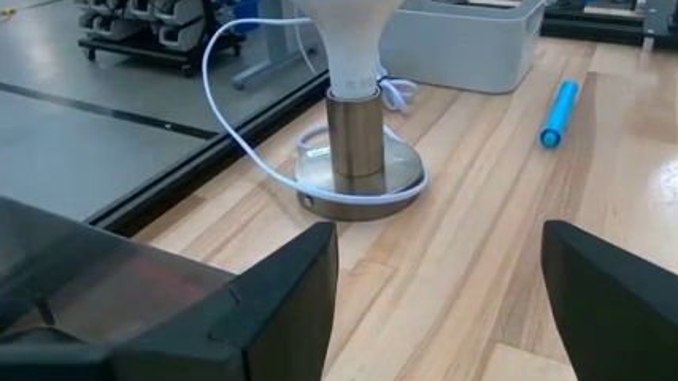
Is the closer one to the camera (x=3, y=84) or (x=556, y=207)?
(x=556, y=207)

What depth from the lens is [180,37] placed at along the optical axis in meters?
3.115

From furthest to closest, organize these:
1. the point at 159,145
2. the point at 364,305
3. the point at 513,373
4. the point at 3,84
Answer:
the point at 3,84 → the point at 159,145 → the point at 364,305 → the point at 513,373

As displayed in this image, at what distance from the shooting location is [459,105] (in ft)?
1.690

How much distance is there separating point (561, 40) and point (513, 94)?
207 mm

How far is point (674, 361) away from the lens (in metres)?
0.062

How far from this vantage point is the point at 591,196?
367mm

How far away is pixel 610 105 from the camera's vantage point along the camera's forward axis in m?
0.491

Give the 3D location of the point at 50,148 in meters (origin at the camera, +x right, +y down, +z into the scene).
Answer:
(-1.295, -0.195, 2.468)

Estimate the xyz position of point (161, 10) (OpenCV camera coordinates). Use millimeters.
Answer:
(-1010, -1037, 3017)

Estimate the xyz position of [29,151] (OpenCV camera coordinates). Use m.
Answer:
(-1.382, -0.180, 2.468)

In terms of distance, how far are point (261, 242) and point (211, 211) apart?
5.8cm

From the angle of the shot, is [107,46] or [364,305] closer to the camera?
[364,305]

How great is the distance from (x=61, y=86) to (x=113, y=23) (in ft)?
1.673

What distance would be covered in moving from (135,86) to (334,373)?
3.115 meters

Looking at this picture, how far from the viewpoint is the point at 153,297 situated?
9.79 inches

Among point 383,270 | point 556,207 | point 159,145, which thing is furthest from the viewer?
point 159,145

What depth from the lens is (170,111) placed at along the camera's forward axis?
2733 mm

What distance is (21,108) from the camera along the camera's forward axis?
2.891 meters

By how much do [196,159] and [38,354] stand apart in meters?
0.403

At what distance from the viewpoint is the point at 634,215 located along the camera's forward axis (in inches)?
13.50

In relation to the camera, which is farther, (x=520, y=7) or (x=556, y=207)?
(x=520, y=7)

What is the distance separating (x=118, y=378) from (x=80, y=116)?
9.974 ft
